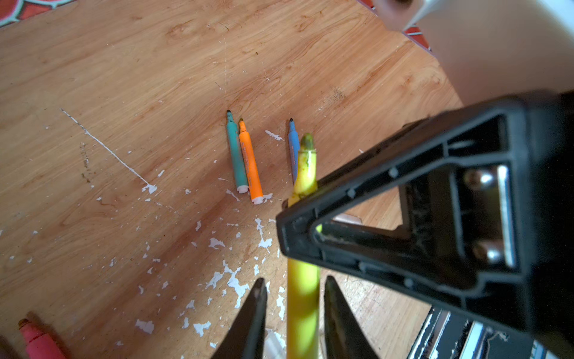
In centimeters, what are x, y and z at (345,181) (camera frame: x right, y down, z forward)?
(1.9, 0.3, 7.2)

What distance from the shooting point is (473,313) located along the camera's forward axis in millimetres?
65

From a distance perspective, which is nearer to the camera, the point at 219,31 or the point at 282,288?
the point at 282,288

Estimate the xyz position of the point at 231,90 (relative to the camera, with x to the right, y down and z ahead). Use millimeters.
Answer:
(-98, -124, 326)

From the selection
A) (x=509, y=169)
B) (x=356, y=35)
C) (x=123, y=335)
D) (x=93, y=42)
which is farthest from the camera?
(x=356, y=35)

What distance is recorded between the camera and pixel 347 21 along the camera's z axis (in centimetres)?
42.7

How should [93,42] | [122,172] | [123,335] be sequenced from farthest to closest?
[93,42], [122,172], [123,335]

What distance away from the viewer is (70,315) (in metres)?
0.202

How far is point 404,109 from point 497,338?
31.7cm

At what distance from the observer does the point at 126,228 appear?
0.776 feet

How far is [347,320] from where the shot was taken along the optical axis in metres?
0.069

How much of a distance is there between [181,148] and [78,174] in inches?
4.78

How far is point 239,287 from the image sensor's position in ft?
0.752

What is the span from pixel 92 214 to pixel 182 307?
14.9 cm

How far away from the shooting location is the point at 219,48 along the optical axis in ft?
1.167

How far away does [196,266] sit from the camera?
0.232 metres

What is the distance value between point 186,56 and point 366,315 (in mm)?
441

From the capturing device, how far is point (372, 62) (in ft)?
1.285

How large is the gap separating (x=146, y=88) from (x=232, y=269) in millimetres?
283

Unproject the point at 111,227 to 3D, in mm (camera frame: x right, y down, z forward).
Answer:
(-210, 60, 234)

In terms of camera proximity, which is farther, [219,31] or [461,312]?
[219,31]

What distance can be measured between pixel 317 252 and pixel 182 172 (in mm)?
247

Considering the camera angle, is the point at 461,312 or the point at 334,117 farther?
the point at 334,117
